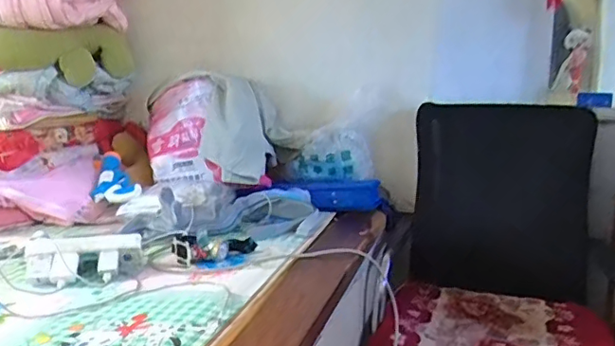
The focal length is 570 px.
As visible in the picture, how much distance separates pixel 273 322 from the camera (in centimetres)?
86.0

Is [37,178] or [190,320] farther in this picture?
[37,178]

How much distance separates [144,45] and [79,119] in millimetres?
476

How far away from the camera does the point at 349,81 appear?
5.684 ft

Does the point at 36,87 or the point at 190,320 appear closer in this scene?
the point at 190,320

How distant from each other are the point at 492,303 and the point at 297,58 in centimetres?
93.2

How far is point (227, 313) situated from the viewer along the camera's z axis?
0.92 m

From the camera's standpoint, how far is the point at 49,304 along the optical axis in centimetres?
99.7

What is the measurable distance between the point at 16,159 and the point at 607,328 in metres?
1.55

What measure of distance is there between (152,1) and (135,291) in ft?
4.24

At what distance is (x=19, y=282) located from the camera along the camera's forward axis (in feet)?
3.52

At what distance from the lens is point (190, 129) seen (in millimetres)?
1621

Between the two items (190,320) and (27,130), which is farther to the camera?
(27,130)

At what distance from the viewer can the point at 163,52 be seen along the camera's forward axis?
81.27 inches

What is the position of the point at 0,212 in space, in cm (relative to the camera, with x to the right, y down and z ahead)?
(-83.3, 10.8, 151.7)

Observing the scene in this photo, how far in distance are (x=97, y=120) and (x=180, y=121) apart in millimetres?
349

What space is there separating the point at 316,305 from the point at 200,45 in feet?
4.34

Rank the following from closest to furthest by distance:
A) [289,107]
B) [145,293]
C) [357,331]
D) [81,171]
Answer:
[145,293] → [357,331] → [81,171] → [289,107]

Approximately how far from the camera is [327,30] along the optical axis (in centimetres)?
175.6

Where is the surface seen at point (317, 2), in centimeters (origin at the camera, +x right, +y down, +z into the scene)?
(3.2, -52.5, 174.7)

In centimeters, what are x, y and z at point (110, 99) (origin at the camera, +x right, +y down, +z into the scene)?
(-63.8, -23.9, 181.8)

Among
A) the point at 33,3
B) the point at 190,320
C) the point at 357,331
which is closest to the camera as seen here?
the point at 190,320

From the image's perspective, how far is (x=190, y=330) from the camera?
85.1 cm
